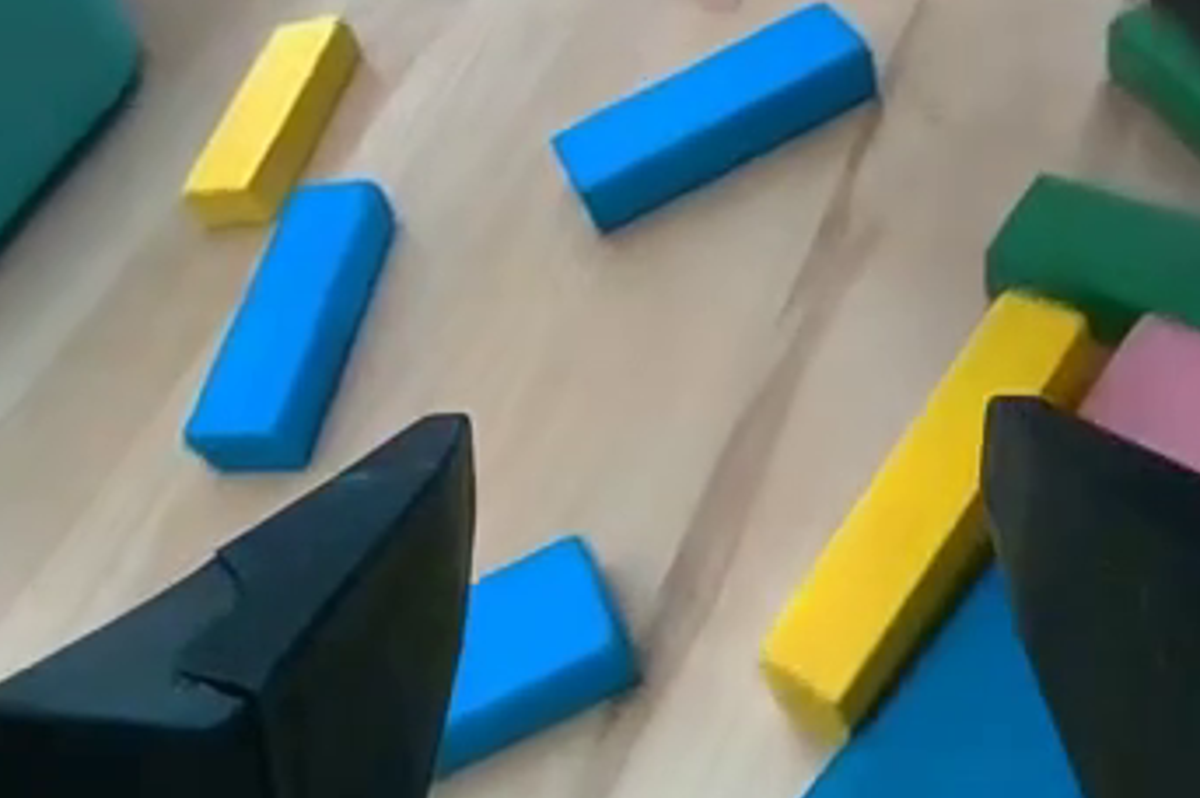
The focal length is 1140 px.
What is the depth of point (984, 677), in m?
0.157
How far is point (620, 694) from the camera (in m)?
0.189
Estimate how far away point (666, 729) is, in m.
0.183
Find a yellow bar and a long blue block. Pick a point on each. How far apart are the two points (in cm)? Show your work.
Yellow bar: pixel (907, 547), depth ≈ 16.5 cm
Long blue block: pixel (547, 663), depth ≈ 18.2 cm
Difference across the image ≈ 5.8 cm
Depth difference = 18.2 - 16.5 = 1.7 cm
Straight-line distance = √(difference across the image² + depth difference²) = √(5.8² + 1.7²) = 6.0 cm
